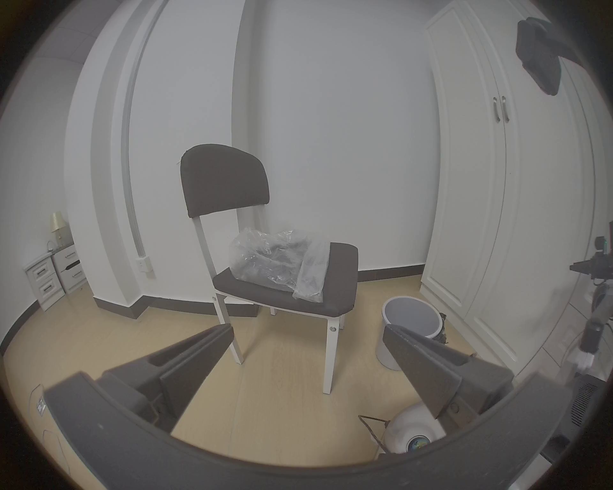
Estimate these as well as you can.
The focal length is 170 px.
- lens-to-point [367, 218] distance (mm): 993
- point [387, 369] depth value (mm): 523
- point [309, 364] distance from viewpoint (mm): 582
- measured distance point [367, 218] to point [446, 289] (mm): 630
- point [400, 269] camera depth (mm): 1143
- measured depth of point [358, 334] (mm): 721
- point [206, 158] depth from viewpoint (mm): 370
